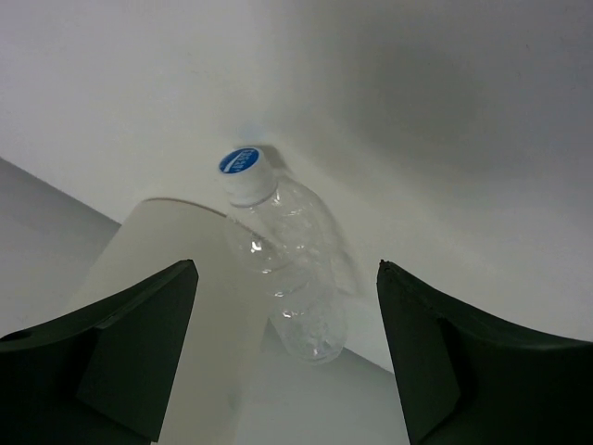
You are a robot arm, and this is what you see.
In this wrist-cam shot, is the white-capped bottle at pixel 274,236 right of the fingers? no
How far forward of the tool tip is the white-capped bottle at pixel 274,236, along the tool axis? about 3.0 inches
